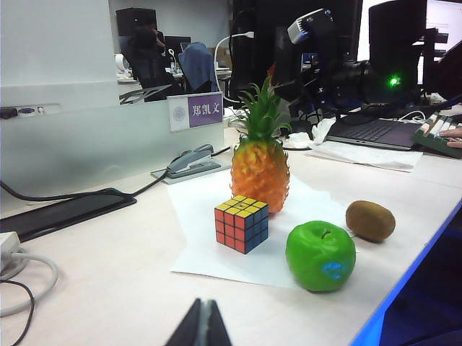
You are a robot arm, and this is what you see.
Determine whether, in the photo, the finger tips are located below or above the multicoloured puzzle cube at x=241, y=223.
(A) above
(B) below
B
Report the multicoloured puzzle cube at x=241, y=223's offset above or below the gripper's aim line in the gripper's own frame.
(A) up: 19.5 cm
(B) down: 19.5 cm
B
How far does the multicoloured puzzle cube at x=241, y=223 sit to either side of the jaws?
Right: 1.2 cm.
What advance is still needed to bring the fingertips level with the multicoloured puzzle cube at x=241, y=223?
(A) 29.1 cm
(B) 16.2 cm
A
